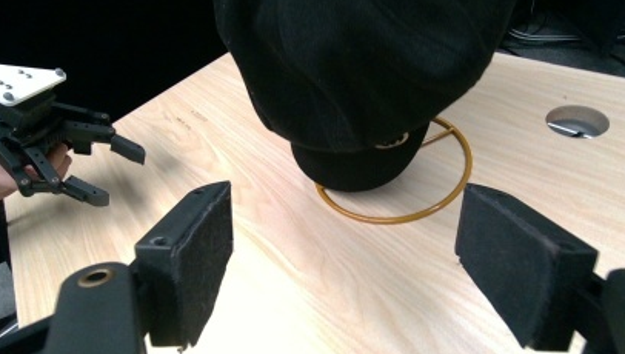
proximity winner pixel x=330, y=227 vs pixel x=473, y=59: pixel x=473, y=59
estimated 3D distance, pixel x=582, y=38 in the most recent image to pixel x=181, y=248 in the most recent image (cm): 167.9
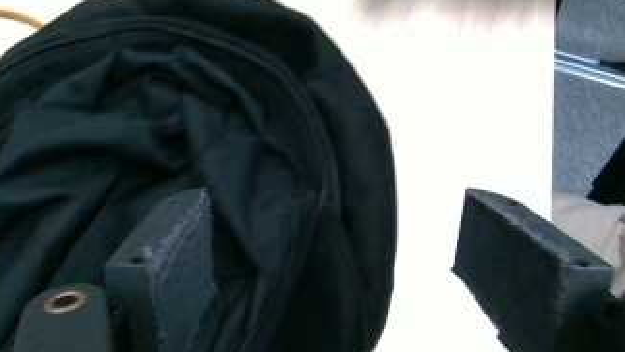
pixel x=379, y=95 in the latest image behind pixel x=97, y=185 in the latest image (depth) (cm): 9.2
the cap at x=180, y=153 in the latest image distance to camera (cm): 20.8
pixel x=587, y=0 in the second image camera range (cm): 144.4
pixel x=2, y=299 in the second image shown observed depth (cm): 17.1
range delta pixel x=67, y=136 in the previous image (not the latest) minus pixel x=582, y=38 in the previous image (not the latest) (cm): -89.8
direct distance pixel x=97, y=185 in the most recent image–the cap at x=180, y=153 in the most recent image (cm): 4.1
